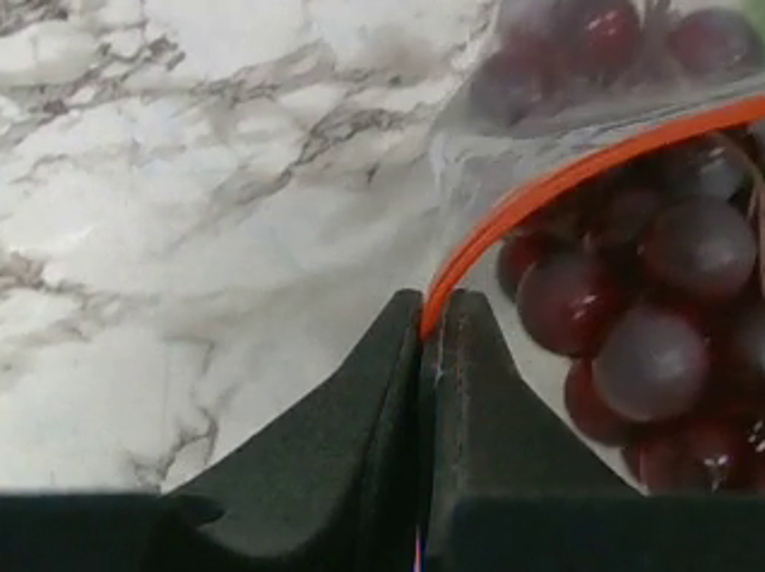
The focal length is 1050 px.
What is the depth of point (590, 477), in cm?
8.2
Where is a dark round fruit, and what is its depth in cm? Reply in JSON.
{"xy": [655, 349], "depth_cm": 18.7}
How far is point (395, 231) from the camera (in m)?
0.388
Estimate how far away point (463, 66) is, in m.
0.401
